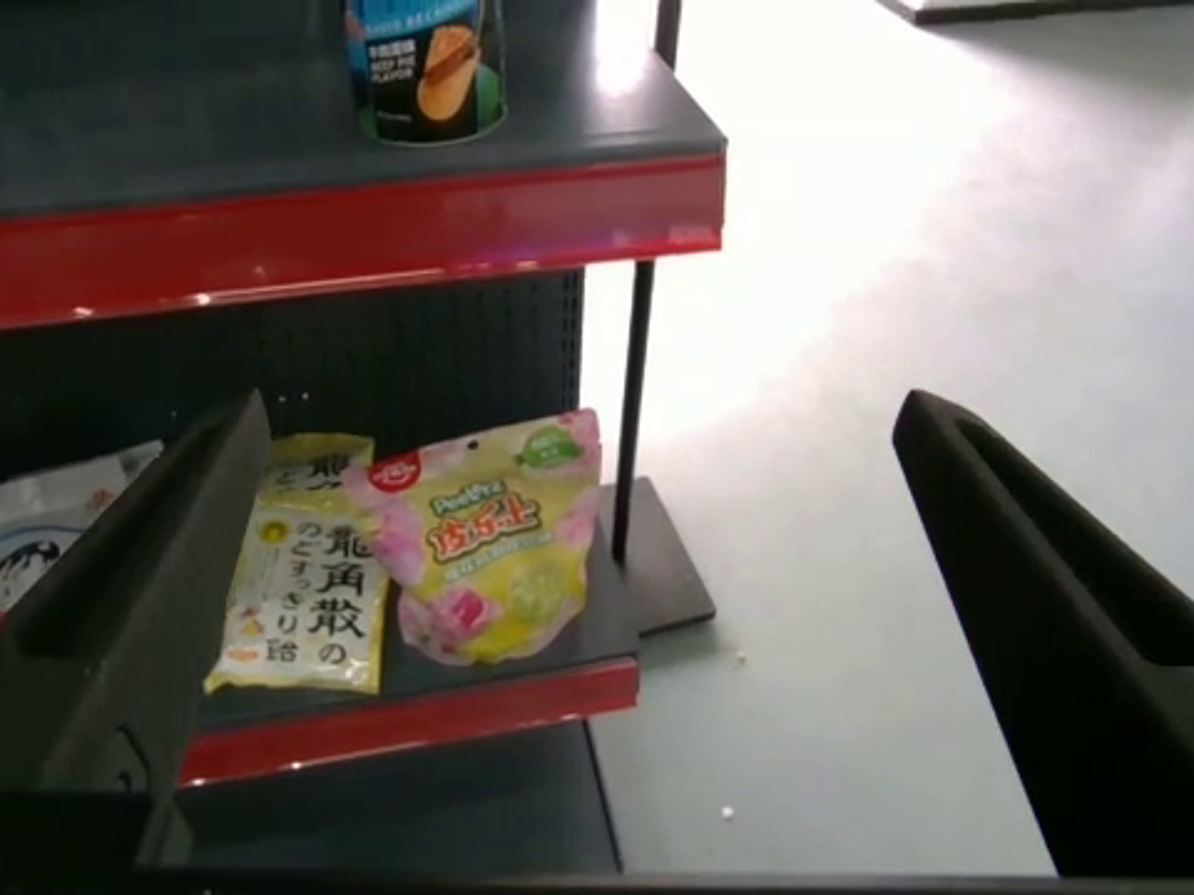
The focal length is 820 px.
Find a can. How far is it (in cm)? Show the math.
Position in the image: (426, 50)
Edge pixels: (351, 72), (503, 72)
Apparent size = 503 - 351 = 152 px
Physical size ~ 6.1 cm
Distance from the camera = focal length * physical size / apparent size = 820 * 6.1 / 152 = 32.9 cm
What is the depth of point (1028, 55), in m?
2.712
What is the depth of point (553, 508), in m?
0.576
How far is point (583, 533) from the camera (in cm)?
60.2
